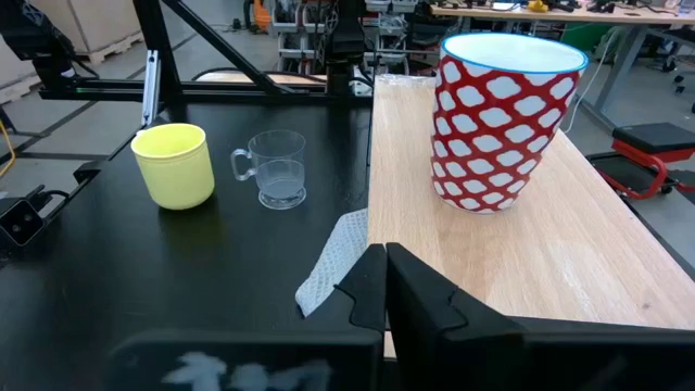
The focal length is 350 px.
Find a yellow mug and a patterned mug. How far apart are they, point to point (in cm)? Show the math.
Yellow mug: at (167, 167), depth ≈ 41.8 cm
Patterned mug: at (507, 74), depth ≈ 18.5 cm
Difference in the image plane ≈ 30.5 cm
Depth difference = 41.8 - 18.5 = 23.3 cm
Total distance = √(difference in the image plane² + depth difference²) = √(30.5² + 23.3²) = 38.4 cm
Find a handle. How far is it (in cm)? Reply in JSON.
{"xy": [250, 172], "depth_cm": 46.7}
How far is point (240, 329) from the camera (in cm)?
33.5
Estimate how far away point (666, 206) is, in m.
2.13
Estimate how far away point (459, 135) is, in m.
0.22
